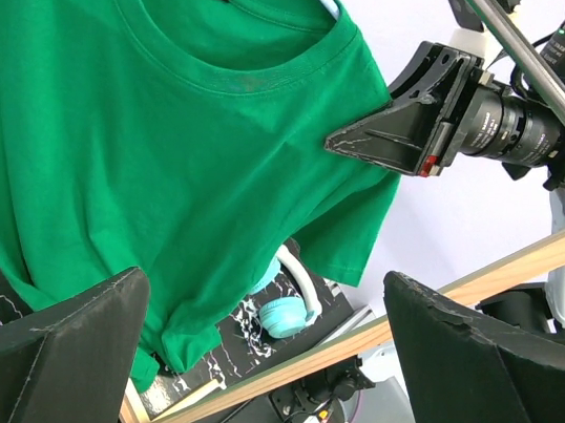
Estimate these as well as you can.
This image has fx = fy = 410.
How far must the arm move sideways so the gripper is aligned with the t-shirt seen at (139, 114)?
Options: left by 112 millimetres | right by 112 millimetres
left by 112 millimetres
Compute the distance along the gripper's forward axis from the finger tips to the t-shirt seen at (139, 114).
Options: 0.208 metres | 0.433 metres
0.208 metres
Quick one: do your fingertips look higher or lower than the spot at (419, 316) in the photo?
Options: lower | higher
higher
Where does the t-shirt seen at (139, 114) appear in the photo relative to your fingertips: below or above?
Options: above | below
above
